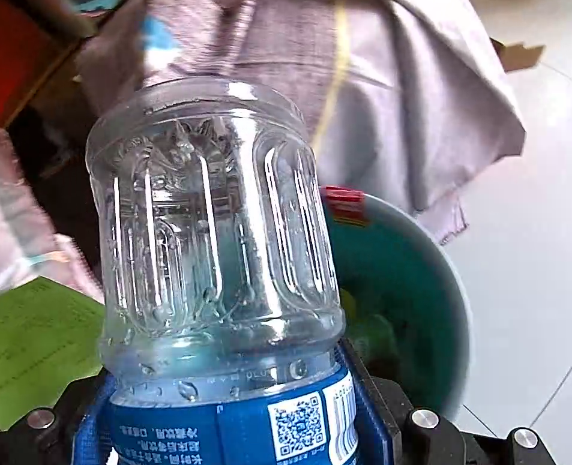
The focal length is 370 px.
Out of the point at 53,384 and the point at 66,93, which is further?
the point at 66,93

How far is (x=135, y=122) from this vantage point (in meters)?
0.087

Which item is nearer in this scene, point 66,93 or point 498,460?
point 498,460

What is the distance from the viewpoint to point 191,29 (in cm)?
29.6

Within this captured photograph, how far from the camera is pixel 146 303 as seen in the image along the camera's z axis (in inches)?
3.16

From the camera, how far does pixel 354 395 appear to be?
8.9cm

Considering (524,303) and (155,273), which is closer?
(155,273)

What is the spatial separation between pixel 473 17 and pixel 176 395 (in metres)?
0.479

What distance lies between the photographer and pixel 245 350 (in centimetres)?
7.7

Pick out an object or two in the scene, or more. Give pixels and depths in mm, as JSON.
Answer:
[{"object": "green box", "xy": [18, 341], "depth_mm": 143}, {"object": "purple cloth", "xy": [359, 47], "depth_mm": 311}]

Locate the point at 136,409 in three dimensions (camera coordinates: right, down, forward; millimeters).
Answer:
(-32, 39, 70)

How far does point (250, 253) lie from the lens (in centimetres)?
8.3

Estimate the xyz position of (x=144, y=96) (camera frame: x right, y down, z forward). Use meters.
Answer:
(-0.036, -0.037, 0.088)

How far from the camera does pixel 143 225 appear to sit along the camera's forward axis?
8.3cm

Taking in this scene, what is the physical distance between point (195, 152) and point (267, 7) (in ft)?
0.963

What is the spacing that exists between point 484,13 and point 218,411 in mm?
1232

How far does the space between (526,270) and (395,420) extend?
2.126 feet

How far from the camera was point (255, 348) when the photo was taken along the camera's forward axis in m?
0.077
